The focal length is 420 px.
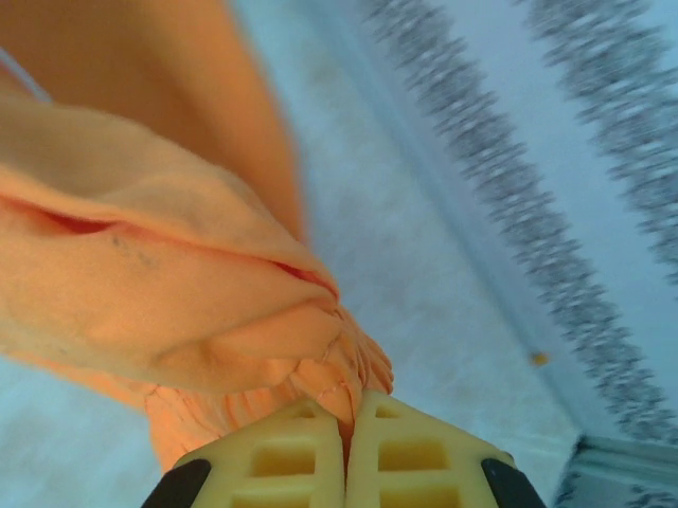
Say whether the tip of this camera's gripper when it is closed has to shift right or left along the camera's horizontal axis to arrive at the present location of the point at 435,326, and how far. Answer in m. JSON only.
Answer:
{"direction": "right", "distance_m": 0.103}

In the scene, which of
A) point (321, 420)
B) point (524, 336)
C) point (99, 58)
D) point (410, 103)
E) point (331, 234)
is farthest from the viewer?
point (524, 336)

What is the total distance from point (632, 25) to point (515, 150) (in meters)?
0.14

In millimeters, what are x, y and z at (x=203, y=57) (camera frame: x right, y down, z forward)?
(-111, -165, 340)

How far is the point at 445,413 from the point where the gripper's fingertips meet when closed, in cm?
37.5

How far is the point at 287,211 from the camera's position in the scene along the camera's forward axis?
1.203 feet

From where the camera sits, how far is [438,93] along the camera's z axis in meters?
0.44

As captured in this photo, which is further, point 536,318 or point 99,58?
point 536,318

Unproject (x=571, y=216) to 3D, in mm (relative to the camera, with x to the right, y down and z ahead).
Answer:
(238, -43, 424)

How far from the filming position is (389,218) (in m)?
0.44

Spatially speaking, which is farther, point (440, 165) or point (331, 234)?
point (440, 165)

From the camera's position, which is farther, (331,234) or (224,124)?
(331,234)

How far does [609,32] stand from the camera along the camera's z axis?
322 millimetres

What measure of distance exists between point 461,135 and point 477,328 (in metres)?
0.22

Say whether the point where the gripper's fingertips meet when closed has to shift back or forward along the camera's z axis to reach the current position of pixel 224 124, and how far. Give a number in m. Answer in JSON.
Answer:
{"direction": "forward", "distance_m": 0.253}

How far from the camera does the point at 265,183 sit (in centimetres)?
35.9

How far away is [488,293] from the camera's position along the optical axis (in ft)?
1.66

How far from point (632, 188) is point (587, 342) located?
0.21 meters

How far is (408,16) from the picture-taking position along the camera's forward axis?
415mm

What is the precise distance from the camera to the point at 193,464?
0.06m

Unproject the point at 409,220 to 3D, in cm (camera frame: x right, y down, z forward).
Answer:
(7.7, -4.2, 46.0)

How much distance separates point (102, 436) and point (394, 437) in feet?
0.89

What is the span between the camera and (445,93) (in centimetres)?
43.6

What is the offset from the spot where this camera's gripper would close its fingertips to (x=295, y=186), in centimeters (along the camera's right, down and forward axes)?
(-4.0, -10.0, 28.3)

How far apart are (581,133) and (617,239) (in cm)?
11.4

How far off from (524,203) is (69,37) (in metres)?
0.43

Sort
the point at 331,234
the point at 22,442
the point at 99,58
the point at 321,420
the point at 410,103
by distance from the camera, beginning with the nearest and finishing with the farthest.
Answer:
1. the point at 321,420
2. the point at 22,442
3. the point at 99,58
4. the point at 331,234
5. the point at 410,103
